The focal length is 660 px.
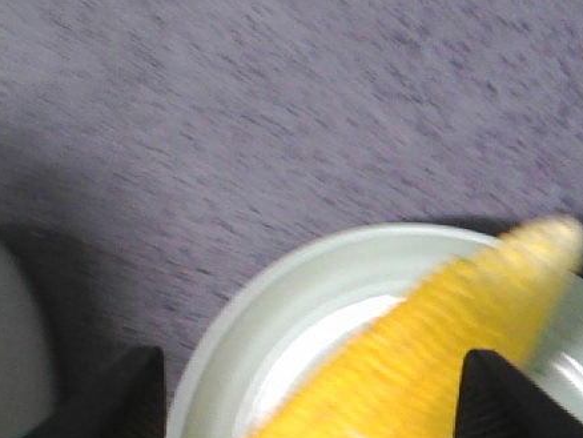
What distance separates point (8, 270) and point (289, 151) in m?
0.148

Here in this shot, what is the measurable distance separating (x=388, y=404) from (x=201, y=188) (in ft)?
0.504

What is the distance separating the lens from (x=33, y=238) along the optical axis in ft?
1.215

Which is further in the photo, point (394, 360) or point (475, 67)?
point (475, 67)

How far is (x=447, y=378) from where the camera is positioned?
19.8cm

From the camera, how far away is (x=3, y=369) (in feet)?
0.951

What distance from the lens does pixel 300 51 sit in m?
0.307

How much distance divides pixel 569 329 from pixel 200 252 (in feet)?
0.553

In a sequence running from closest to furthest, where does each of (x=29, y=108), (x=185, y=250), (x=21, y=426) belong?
(x=21, y=426) < (x=185, y=250) < (x=29, y=108)

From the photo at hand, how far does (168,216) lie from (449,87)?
148 millimetres

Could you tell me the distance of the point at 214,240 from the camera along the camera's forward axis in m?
0.308

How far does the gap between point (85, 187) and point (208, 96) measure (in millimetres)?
88

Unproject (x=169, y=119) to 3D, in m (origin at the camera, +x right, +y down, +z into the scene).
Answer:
(-0.062, -0.051, 0.340)

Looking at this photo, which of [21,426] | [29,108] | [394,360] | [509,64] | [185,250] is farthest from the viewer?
[29,108]

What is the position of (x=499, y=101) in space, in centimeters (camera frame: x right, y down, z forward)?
(8.1, -4.6, 25.5)

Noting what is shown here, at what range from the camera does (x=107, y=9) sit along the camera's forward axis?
383 millimetres

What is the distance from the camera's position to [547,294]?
0.614ft

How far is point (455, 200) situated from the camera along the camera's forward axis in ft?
0.833

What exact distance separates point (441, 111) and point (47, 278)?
0.225 metres

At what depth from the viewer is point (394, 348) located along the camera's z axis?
0.209 metres

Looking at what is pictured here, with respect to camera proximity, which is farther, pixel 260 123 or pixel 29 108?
pixel 29 108

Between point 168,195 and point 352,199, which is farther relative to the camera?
point 168,195

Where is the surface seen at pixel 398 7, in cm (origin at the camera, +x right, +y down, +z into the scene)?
(4.7, -9.2, 28.7)
